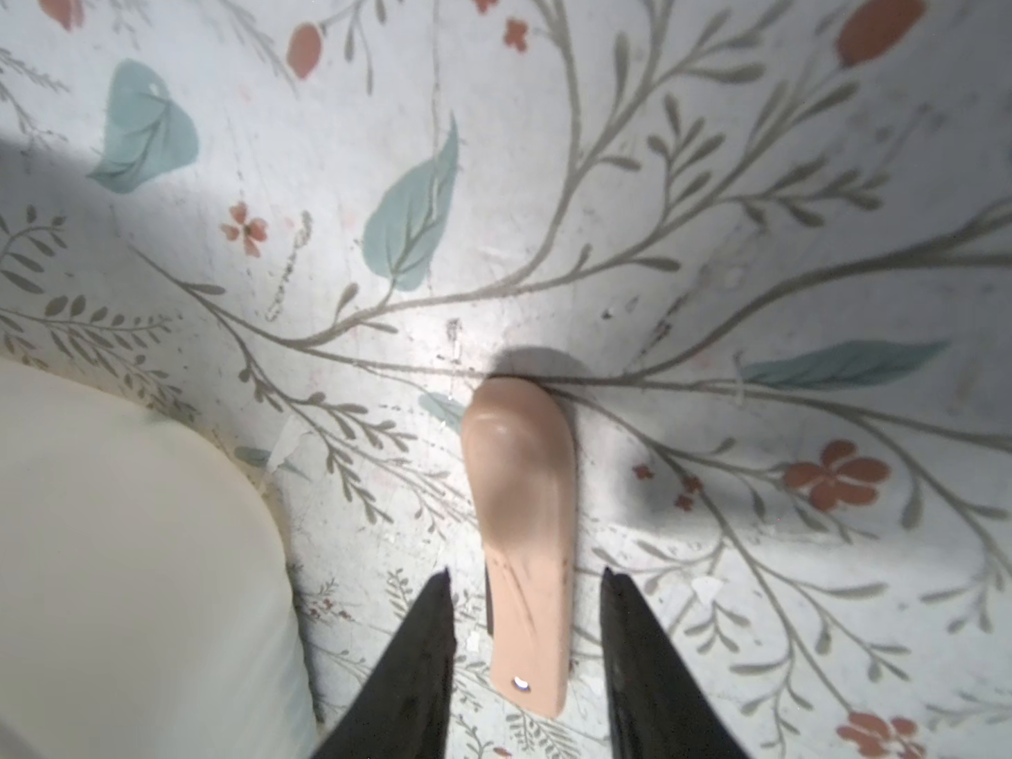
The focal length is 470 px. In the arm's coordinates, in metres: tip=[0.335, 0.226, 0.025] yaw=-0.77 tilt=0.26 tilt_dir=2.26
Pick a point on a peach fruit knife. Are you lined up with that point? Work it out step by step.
Peach fruit knife: at (524, 546)
Where the gripper would land: (544, 573)
Offset right in the picture ≈ -0.005 m
Offset up in the picture ≈ 0.006 m
Picture right, in the arm's axes = (cos(yaw), sin(yaw)) = (cos(-0.77), sin(-0.77)) = (0.718, -0.696)
Picture up, in the arm's axes = (-sin(yaw), cos(yaw)) = (0.696, 0.718)
Move = offset right * picture right + offset up * picture up = -0.005 * (0.718, -0.696) + 0.006 * (0.696, 0.718) = (0.001, 0.008) m
Target = tip + move = (0.335, 0.226) + (0.001, 0.008) = (0.336, 0.234) m
Length of the move = sqrt(0.001^2 + 0.008^2) = 0.008 m
Lined up (within 0.02 m)? 0.008 < 0.02, so yes
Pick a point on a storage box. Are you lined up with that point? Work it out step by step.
Storage box: at (68, 541)
Where the gripper would land: (544, 573)
Offset right in the picture ≈ -0.090 m
Offset up in the picture ≈ 0.011 m
Picture right, in the arm's axes = (cos(yaw), sin(yaw)) = (cos(-0.77), sin(-0.77)) = (0.718, -0.696)
Picture up, in the arm's axes = (-sin(yaw), cos(yaw)) = (0.696, 0.718)
Move = offset right * picture right + offset up * picture up = -0.090 * (0.718, -0.696) + 0.011 * (0.696, 0.718) = (-0.057, 0.071) m
Target = tip + move = (0.335, 0.226) + (-0.057, 0.071) = (0.278, 0.297) m
Length of the move = sqrt((-0.057)^2 + 0.071^2) = 0.091 m
Lined up (within 0.02 m)? 0.091 >= 0.02, so no
